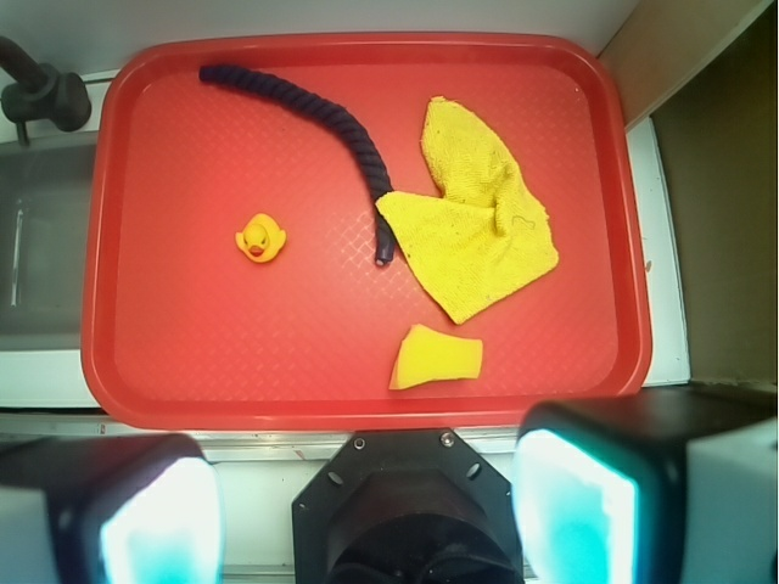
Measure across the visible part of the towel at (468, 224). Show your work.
Physical size: about 13.0 cm
Opposite edges: (422, 148), (511, 293)
Size in the image = sqrt((511 - 422)^2 + (293 - 148)^2) = 170 px
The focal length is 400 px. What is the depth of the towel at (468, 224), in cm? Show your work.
Distance = focal length * physical size / size in the image = 400 * 13.0 / 170 = 30.6 cm
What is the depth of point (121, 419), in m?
0.277
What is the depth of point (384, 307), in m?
0.298
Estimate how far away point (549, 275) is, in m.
0.303
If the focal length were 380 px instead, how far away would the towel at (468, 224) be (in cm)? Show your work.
Distance = focal length * physical size / size in the image = 380 * 13.0 / 170 = 29.1 cm
